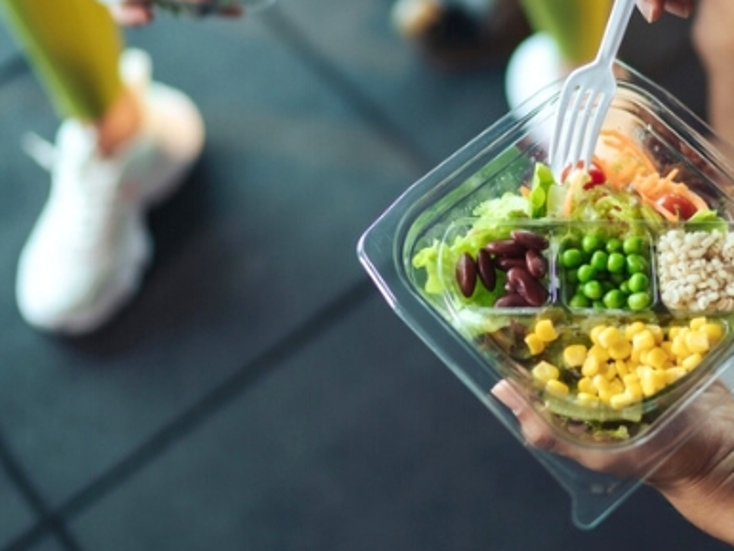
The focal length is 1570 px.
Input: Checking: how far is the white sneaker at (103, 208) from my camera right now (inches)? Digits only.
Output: 46.9
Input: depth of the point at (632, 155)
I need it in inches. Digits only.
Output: 30.1
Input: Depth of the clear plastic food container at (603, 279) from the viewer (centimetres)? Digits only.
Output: 72.8
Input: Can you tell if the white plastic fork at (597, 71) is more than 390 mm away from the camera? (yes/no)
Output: yes
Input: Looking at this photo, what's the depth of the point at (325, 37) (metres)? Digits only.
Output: 1.354
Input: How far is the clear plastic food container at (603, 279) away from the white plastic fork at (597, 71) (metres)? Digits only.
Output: 0.101
